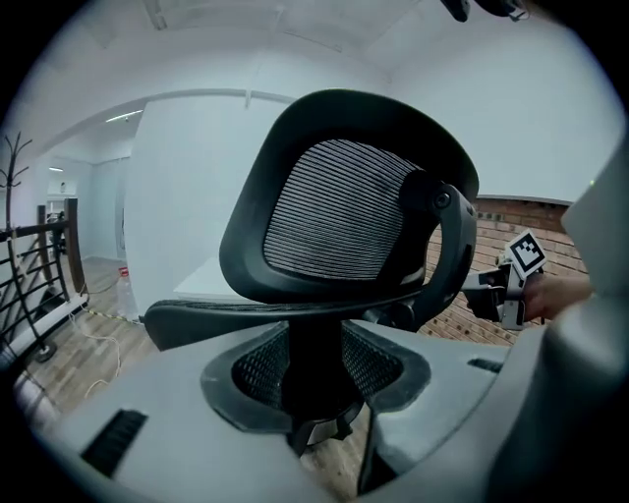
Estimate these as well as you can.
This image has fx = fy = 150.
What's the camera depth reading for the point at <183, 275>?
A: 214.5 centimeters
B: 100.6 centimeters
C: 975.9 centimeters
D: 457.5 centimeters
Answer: B
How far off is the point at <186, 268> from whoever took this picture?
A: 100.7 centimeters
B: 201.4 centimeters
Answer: A
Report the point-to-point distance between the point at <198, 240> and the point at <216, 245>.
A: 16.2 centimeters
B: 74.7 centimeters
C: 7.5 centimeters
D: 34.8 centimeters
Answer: A
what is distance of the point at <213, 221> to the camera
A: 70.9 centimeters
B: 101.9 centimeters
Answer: B
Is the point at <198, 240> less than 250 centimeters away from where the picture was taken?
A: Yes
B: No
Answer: A
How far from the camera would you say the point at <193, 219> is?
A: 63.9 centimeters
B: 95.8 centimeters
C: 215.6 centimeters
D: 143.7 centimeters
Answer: B
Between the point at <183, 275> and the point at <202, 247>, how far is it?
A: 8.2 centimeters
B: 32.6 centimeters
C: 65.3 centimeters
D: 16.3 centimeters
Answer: B
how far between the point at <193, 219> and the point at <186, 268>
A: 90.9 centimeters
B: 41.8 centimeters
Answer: B
